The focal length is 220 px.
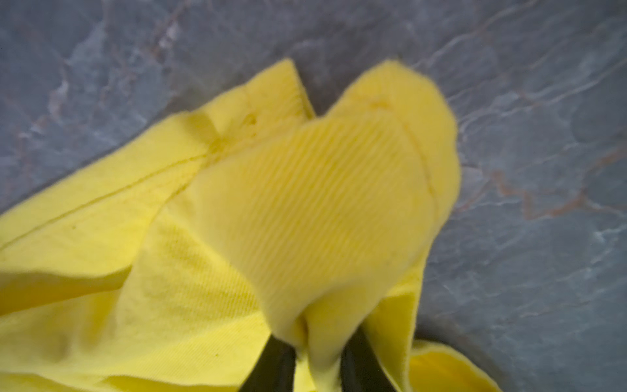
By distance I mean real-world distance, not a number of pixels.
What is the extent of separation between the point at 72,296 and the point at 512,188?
17.4cm

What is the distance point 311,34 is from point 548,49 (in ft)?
0.176

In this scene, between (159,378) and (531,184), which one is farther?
(159,378)

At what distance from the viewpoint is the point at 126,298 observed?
84 mm

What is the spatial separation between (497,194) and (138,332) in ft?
0.450

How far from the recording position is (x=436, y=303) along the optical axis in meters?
0.091

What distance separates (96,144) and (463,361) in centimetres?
16.6

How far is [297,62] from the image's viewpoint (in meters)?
0.054

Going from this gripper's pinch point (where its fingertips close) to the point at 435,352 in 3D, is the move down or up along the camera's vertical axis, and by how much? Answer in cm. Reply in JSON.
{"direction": "down", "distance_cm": 1.9}

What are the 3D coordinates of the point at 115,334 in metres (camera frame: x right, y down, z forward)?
(-0.082, 0.055, 0.090)

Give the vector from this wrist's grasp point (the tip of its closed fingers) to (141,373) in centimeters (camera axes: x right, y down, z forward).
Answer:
(-8.2, 2.9, 0.9)

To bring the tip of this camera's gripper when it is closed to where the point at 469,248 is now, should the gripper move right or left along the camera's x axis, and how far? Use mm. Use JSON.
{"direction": "right", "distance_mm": 54}

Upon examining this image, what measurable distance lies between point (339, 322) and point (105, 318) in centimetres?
10.2

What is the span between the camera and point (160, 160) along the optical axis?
66 millimetres

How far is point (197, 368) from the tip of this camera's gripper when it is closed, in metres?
0.062

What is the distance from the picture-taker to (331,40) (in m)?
0.051

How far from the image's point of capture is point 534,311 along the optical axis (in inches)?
3.53

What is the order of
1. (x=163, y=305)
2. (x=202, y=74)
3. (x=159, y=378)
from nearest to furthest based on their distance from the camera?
(x=202, y=74), (x=163, y=305), (x=159, y=378)

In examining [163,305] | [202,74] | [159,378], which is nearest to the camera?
[202,74]

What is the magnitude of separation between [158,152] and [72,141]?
0.029 metres

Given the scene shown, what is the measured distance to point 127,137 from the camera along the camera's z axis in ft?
0.216

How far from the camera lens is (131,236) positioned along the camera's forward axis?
79mm

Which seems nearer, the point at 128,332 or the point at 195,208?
the point at 195,208

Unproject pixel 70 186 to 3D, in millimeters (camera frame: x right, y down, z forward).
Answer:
(-82, -2, 73)

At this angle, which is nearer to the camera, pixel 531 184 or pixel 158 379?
pixel 531 184

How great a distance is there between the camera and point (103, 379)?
4.38 inches

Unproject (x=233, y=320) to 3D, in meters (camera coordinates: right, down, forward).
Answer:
(-0.031, 0.045, 0.083)
